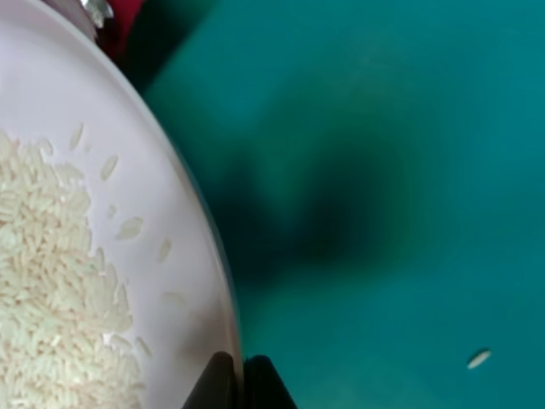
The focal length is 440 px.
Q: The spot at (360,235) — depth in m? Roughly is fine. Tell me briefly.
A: I'd estimate 0.13 metres.
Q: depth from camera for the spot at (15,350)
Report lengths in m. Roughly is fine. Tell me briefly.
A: Close to 0.13 metres.
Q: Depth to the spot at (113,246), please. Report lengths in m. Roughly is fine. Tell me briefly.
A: 0.12 metres.
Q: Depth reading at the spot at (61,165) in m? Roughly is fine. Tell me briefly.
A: 0.12 metres from the camera.
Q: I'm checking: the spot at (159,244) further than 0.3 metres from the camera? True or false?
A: false
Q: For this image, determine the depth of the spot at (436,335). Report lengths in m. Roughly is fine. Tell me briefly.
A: About 0.13 metres.
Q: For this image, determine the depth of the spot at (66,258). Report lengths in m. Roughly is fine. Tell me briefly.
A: 0.13 metres or so.
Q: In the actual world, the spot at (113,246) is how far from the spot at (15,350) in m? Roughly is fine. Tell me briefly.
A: roughly 0.05 metres
